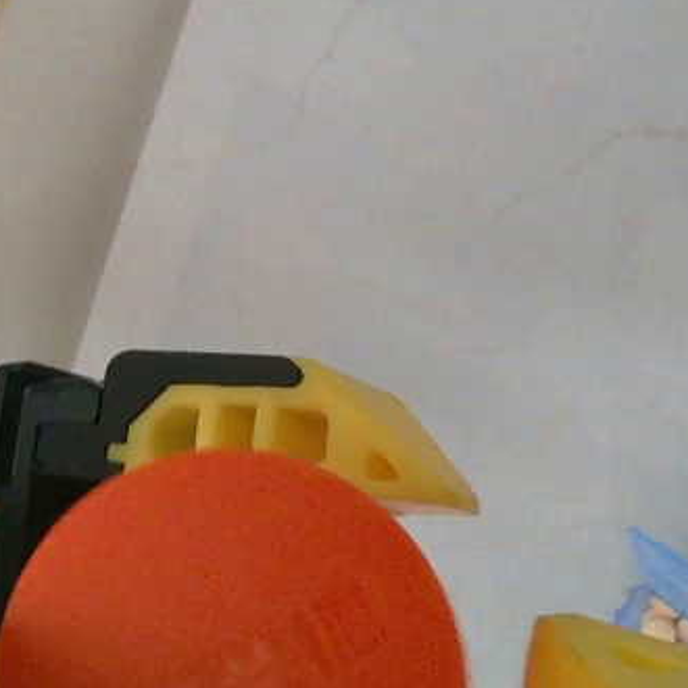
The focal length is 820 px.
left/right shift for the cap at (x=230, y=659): left 0.003 m
